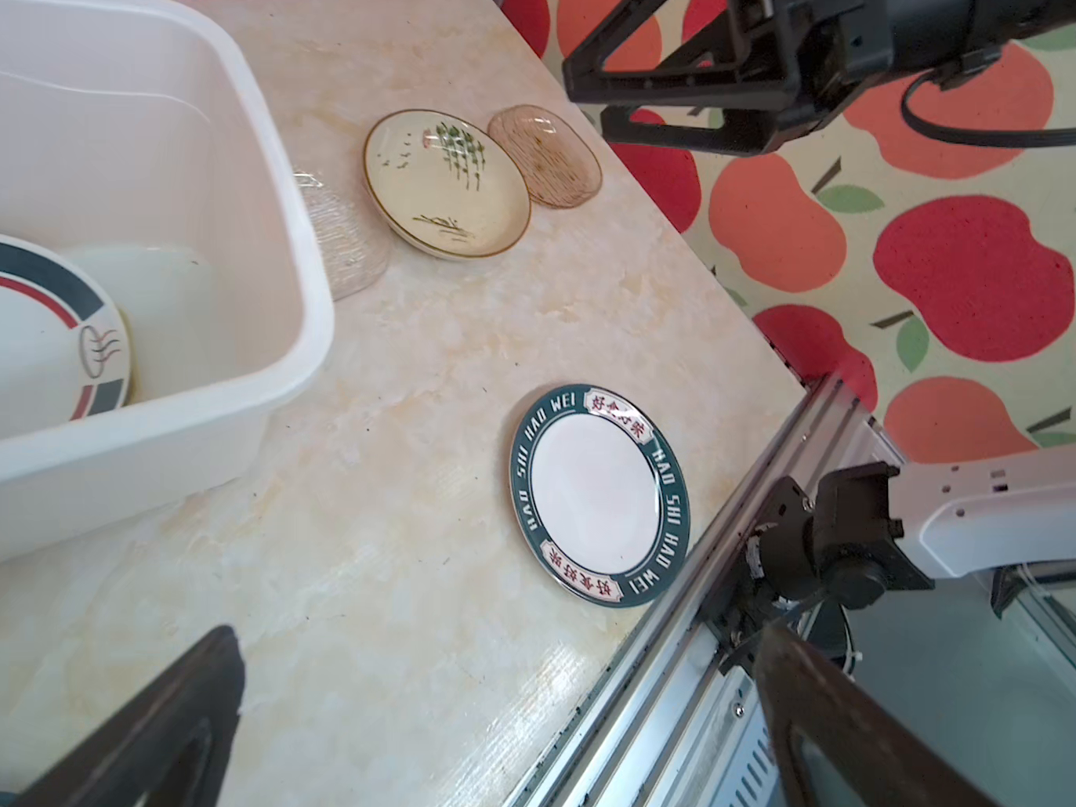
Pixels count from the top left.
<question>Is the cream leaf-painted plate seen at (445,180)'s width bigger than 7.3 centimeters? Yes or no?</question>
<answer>yes</answer>
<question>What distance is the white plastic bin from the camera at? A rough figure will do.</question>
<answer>The white plastic bin sits about 30 centimeters away.</answer>
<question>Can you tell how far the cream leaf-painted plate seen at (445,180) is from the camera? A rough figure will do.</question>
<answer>56 centimeters from the camera.</answer>
